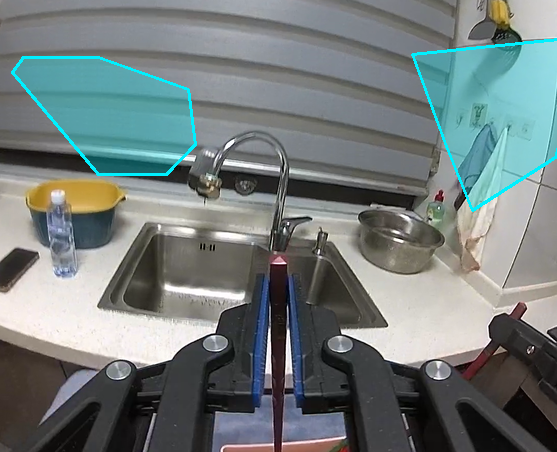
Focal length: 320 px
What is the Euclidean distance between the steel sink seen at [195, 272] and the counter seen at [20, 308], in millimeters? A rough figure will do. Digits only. 546
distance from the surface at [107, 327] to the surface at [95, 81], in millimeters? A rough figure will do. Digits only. 745
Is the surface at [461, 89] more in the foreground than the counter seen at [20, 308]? no
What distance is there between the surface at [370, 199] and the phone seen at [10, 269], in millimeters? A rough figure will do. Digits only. 1107
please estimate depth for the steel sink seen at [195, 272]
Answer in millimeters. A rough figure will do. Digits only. 921
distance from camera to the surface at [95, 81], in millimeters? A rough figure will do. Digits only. 784
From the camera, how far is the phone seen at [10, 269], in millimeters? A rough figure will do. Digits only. 485
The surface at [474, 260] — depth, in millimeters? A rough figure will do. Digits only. 794
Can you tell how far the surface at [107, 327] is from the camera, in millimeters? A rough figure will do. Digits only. 466
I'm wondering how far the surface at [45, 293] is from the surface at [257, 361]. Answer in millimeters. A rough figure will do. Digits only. 612
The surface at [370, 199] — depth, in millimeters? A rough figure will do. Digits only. 1109
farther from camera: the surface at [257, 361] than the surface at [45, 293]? no
